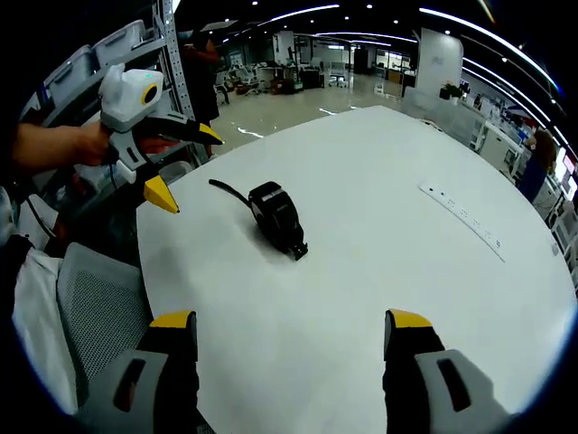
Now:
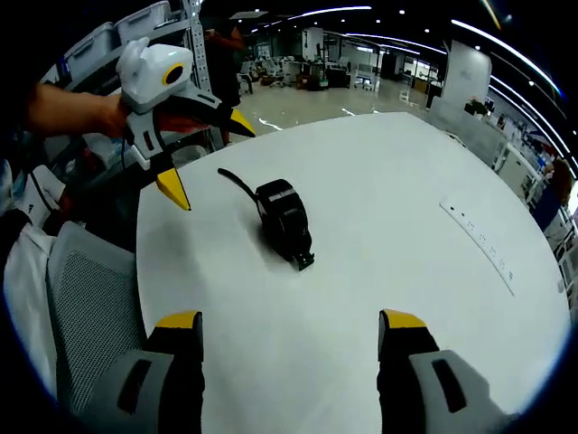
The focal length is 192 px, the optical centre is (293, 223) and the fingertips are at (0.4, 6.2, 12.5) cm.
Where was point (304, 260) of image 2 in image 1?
[299, 251]
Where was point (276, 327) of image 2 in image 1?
[276, 320]
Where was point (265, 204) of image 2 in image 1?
[259, 205]
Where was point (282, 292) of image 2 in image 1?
[281, 283]
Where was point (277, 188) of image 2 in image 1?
[268, 189]
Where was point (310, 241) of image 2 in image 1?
[302, 233]
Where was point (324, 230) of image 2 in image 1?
[316, 226]
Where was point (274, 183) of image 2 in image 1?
[264, 185]
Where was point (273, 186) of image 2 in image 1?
[264, 188]
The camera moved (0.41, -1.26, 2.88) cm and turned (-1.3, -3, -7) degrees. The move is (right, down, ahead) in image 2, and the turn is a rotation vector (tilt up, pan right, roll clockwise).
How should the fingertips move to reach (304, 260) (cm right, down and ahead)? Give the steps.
Match in image 1: (299, 251)
Lens distortion: too large to triangulate
Depth ≈ 24.1 cm
Right of the camera ≈ 1.4 cm
Down from the camera ≈ 4.8 cm
Offset = (right, down, depth) − fingertips = (1.4, 4.8, 24.1) − (0.4, 6.2, 12.5) = (1.0, -1.4, 11.6) cm
If I closed now, would that point be between the fingertips? no
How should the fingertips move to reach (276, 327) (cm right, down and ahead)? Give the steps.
Match in image 1: (276, 320)
Lens distortion: too large to triangulate
Depth ≈ 20.0 cm
Right of the camera ≈ -2.0 cm
Down from the camera ≈ 12.2 cm
Offset = (right, down, depth) − fingertips = (-2.0, 12.2, 20.0) − (0.4, 6.2, 12.5) = (-2.4, 6.0, 7.5) cm
If I closed now, would that point be between the fingertips? no
